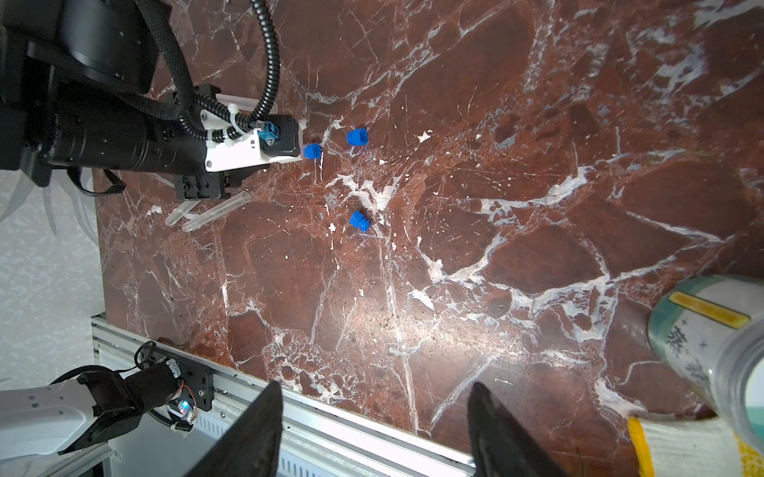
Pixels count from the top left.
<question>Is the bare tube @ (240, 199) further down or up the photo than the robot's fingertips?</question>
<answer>up</answer>
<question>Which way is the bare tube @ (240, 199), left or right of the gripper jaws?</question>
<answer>left</answer>
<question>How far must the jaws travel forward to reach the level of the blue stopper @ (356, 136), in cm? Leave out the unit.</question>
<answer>24.2</answer>
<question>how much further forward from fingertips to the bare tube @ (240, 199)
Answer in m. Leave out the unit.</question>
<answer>0.297</answer>
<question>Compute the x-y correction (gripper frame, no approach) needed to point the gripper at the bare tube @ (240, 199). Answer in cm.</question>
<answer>18.9 to the left; 3.3 down</answer>
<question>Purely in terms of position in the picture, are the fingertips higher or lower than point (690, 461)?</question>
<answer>higher</answer>
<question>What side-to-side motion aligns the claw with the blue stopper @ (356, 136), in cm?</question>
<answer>2.0 to the left</answer>
